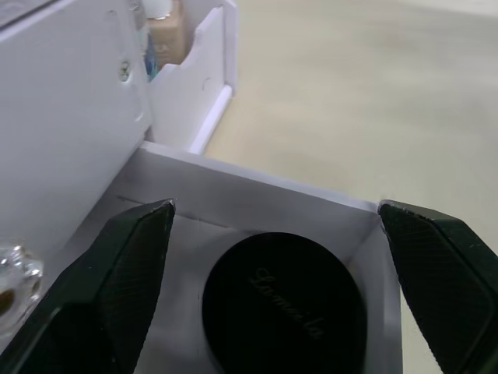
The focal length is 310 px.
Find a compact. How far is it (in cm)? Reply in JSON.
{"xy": [284, 309], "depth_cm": 8.5}
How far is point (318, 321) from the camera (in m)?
0.083
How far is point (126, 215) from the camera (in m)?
0.074
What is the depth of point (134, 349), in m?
0.064
